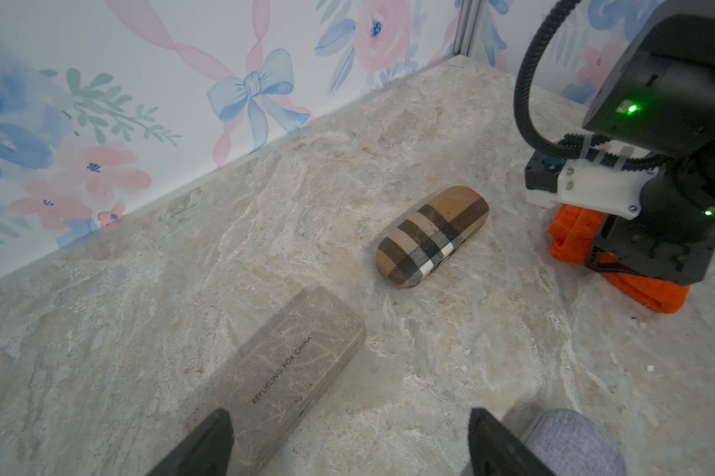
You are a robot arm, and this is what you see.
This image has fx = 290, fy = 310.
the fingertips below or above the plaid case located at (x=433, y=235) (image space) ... Below.
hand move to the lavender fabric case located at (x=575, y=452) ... 163 millimetres right, then 123 millimetres down, then 62 millimetres forward.
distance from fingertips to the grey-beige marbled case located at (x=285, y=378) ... 163 millimetres.
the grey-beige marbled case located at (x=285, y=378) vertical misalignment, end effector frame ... 106 millimetres down.
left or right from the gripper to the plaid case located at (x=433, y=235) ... Right.
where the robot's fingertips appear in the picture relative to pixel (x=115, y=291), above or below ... Below.
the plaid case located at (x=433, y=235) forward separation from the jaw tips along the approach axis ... 231 millimetres.
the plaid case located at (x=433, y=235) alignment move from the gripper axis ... 90 millimetres right, then 33 millimetres down.
